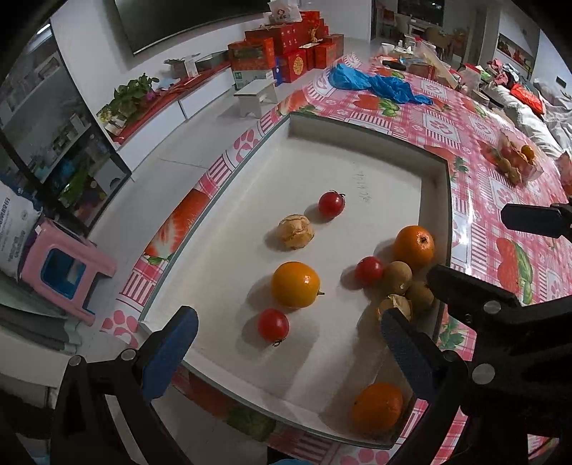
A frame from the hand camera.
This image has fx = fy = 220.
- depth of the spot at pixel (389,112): 31.0 cm
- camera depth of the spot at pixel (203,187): 20.8 cm
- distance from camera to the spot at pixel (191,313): 9.6 cm
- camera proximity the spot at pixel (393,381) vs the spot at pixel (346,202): The spot at pixel (393,381)
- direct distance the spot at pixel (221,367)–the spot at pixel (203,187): 16.9 cm
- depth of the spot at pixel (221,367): 15.2 cm
